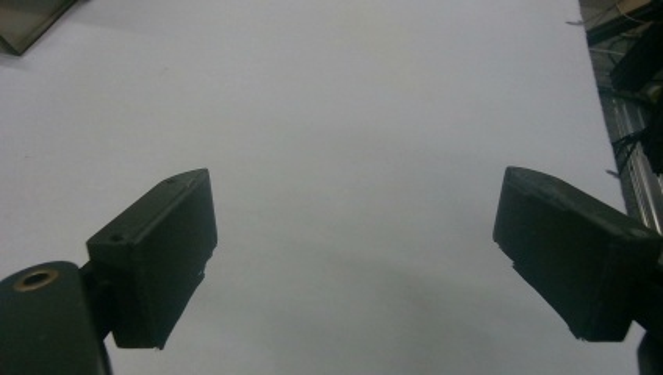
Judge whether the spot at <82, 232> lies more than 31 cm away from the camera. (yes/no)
No
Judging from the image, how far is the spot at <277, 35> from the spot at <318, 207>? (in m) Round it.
0.13 m
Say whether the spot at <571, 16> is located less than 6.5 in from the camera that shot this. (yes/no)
No
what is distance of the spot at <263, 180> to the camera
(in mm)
162 mm
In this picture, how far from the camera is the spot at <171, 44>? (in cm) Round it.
22 cm
